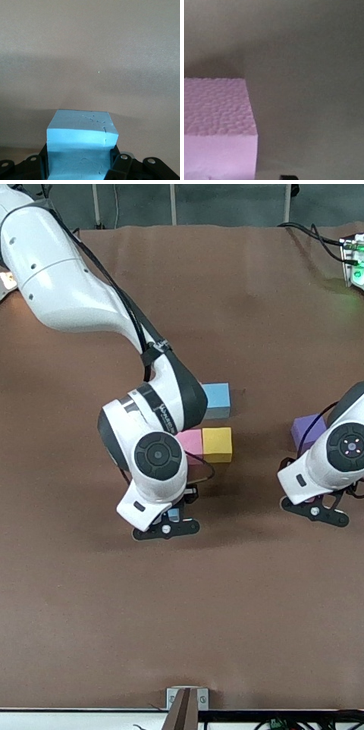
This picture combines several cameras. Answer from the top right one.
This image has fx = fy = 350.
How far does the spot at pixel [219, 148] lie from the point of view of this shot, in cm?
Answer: about 14.1 cm
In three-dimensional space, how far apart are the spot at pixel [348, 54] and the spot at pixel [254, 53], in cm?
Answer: about 5.0 cm
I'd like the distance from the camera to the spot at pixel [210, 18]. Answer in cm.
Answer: about 17.9 cm
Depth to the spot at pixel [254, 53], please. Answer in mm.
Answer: about 190 mm
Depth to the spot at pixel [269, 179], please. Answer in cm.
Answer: about 22.5 cm
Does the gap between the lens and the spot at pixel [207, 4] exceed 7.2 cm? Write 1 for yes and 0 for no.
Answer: 1
